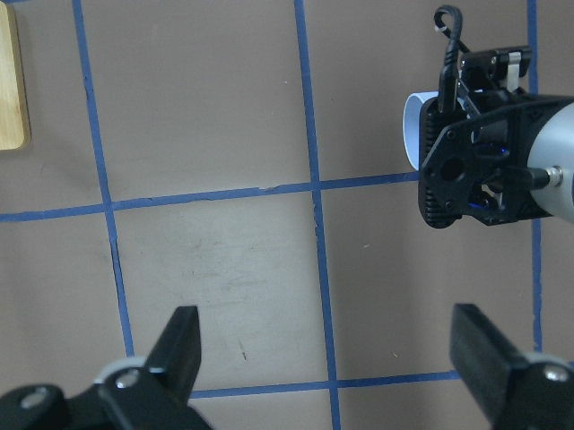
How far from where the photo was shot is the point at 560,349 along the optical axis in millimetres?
481

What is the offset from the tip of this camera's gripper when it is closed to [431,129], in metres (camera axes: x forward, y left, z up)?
(0.112, -0.077, 0.093)

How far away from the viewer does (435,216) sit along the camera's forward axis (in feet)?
0.895

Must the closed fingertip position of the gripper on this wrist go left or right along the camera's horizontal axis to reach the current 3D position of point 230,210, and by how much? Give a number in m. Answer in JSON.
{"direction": "left", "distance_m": 0.084}

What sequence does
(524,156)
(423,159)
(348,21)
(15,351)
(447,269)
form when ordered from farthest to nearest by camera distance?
(15,351), (447,269), (348,21), (423,159), (524,156)

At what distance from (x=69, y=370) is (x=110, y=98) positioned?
1.077 feet

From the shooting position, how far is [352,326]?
0.487 metres

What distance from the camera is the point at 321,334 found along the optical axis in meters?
0.490

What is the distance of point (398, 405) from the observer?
0.498 metres

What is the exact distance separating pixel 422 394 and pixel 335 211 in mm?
242

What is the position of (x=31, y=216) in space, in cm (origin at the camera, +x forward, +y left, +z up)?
(48.3, 30.3, -0.3)

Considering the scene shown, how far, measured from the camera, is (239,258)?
1.577 ft

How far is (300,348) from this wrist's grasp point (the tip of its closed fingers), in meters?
0.354

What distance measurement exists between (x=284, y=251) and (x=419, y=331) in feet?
0.593

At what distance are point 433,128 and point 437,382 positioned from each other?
345 millimetres

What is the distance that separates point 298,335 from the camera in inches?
19.32

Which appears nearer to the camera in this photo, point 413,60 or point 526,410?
point 526,410

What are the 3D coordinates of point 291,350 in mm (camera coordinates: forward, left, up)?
(494, 3, -162)

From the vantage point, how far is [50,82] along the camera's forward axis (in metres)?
0.461

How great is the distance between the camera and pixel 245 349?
0.496 metres

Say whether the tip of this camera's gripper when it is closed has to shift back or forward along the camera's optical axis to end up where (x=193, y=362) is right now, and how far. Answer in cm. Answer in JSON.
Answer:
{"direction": "back", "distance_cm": 2.4}

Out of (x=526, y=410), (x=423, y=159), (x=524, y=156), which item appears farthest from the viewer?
(x=423, y=159)

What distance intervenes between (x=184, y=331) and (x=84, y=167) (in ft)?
1.355

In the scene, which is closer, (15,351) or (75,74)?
(75,74)

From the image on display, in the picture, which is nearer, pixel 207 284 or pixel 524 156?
pixel 524 156

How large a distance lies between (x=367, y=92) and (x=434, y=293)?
0.237 metres

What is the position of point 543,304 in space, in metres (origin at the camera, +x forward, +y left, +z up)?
(0.474, -0.283, -0.103)
